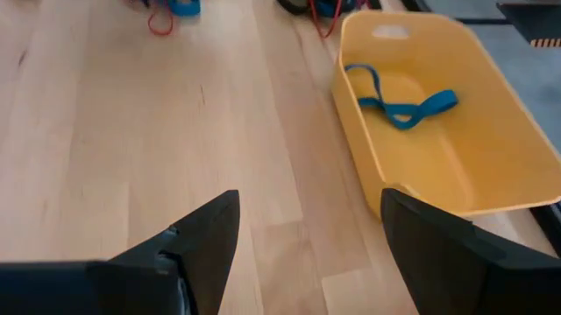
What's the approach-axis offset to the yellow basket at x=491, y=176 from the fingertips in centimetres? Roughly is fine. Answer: 15 cm
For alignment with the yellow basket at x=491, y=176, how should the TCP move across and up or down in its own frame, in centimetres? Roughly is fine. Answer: Right by 19 cm / down by 6 cm
